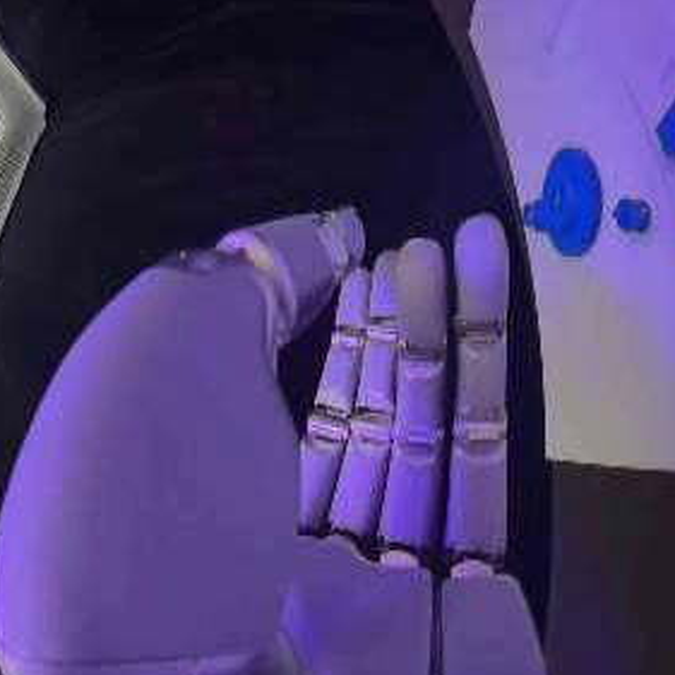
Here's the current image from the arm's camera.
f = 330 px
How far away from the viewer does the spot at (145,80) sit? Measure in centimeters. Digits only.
100.5

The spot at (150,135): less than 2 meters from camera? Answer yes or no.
Yes.

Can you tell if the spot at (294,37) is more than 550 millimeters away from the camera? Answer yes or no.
Yes.

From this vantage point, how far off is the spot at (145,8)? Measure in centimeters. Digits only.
105.1

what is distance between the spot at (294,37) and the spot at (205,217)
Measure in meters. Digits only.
0.652

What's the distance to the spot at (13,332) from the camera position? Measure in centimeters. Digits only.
71.4

